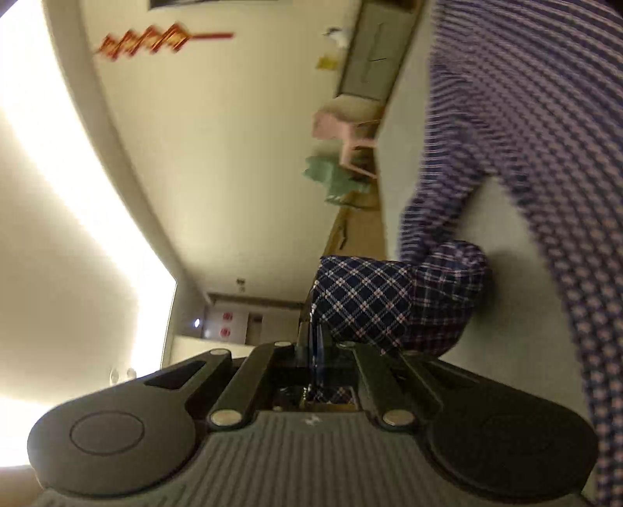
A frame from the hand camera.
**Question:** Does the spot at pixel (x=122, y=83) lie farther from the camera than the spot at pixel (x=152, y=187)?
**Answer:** no

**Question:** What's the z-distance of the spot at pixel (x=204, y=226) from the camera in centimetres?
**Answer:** 343 cm

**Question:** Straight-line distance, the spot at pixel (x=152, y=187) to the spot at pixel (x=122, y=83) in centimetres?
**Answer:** 133 cm

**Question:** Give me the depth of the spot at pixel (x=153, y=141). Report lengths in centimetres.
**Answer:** 218 cm

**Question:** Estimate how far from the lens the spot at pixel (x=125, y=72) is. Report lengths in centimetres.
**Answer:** 148 cm

